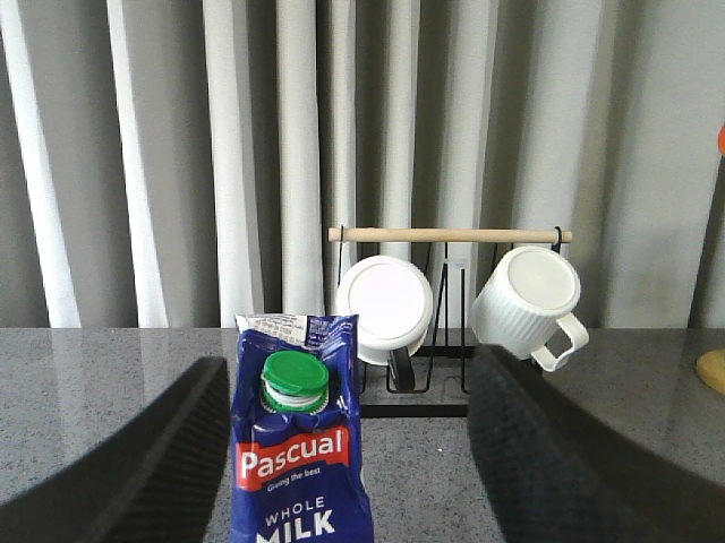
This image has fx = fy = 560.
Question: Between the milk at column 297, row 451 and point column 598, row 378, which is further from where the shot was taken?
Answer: Point column 598, row 378

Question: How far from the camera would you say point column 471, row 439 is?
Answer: ~0.125 metres

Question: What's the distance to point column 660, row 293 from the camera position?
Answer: ~0.733 metres

